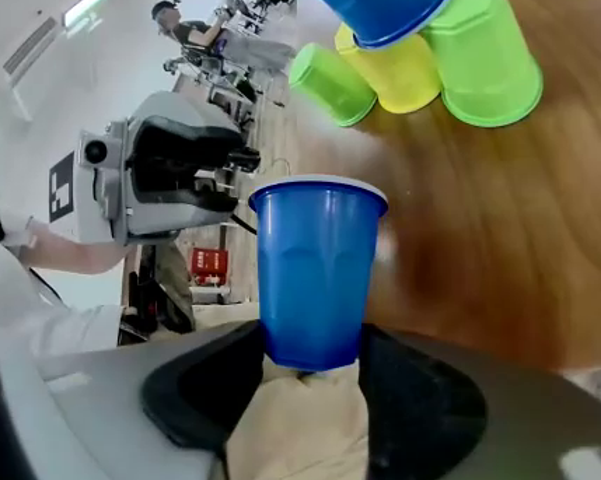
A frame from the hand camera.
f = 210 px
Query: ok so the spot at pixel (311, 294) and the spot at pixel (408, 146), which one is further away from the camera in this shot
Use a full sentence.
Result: Of the spot at pixel (311, 294) and the spot at pixel (408, 146), the one farther from the camera is the spot at pixel (408, 146).
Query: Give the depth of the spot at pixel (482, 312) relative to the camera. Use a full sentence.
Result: The spot at pixel (482, 312) is at a depth of 3.9 in.
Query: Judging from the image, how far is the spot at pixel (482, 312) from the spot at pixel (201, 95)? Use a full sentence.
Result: The real-world distance between the spot at pixel (482, 312) and the spot at pixel (201, 95) is approximately 177.8 in.
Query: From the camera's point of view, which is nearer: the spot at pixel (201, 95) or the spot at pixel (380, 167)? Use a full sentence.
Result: Between the spot at pixel (201, 95) and the spot at pixel (380, 167), the lens is nearest to the spot at pixel (380, 167).
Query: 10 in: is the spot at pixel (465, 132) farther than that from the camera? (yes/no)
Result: no
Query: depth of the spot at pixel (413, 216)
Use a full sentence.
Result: From the viewpoint of this photo, the spot at pixel (413, 216) is 5.7 in away.
